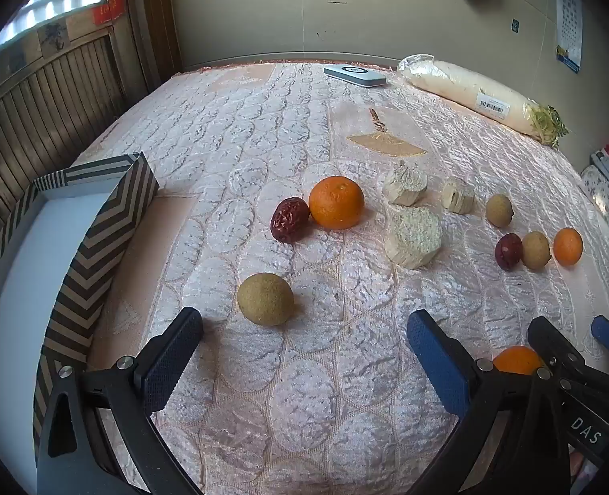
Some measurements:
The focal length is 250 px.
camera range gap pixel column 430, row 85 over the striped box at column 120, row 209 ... 17 centimeters.
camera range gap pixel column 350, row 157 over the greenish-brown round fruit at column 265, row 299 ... 9 centimeters.
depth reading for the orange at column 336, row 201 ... 13 centimeters.
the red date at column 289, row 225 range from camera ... 13 centimeters.
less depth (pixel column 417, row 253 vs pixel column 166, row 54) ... Pixel column 417, row 253.
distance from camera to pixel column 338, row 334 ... 11 centimeters.
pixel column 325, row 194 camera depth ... 13 centimeters.
